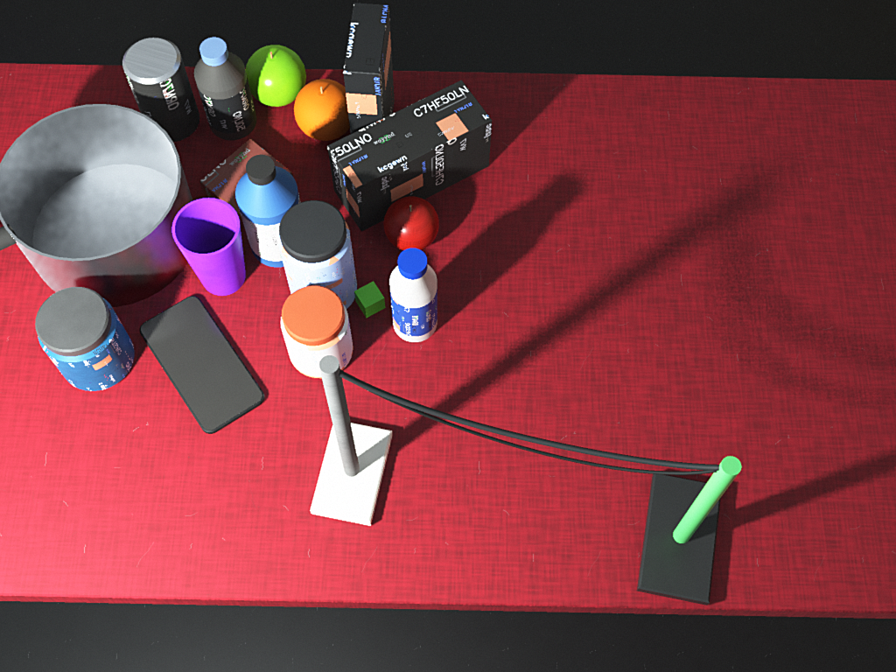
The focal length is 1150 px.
Range to the point at (405, 64) (m)? Tell me briefly. -> 2.54 metres.
Estimate the camera's range to the point at (865, 629). Give it in m. Tell me briefly. -> Roughly 2.02 metres from the viewpoint.
Now find how far the point at (405, 64) is from the bottle at (265, 206). Give it in m. Tell me briefly. -> 1.40 metres
